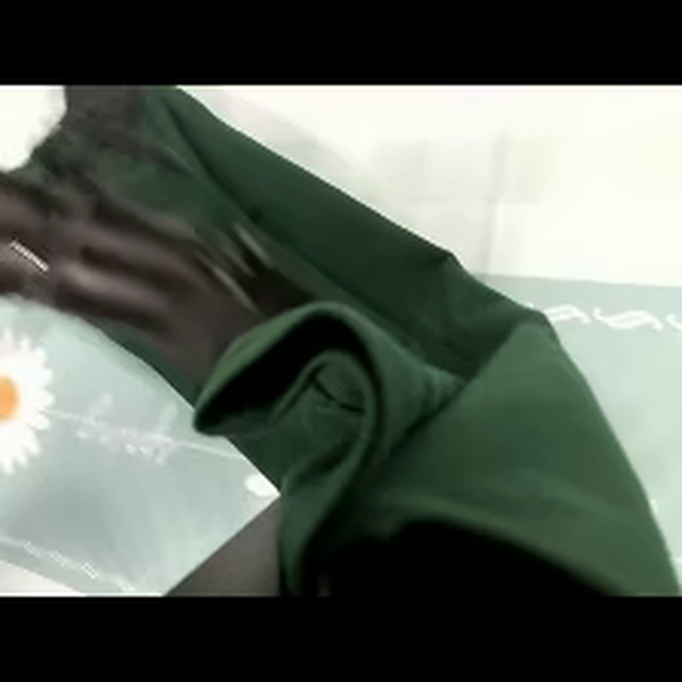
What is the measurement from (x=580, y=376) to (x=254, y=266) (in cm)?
21.4

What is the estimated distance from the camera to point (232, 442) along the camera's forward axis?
1.569 ft

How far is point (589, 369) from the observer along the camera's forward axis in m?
0.374

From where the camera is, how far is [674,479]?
1.161ft

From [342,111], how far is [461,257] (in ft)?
0.417

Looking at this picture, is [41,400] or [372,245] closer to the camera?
[372,245]

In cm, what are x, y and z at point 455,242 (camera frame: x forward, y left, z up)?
(41.1, -9.4, 8.1)

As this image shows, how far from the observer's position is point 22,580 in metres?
0.588

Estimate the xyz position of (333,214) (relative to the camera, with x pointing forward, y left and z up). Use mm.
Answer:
(439, -23, 103)

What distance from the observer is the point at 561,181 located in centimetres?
38.2

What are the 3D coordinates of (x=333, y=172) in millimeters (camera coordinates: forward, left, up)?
(451, -24, 134)

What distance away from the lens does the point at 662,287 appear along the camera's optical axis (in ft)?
1.173

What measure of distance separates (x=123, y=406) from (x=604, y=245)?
35.2 cm

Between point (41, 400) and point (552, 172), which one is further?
point (41, 400)

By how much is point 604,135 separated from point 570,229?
51 millimetres

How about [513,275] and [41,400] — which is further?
[41,400]

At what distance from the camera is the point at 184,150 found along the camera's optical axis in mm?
485

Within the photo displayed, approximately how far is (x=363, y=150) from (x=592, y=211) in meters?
0.144

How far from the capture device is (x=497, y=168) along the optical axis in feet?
1.310

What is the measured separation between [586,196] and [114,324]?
0.335m

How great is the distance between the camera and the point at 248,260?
0.463 metres
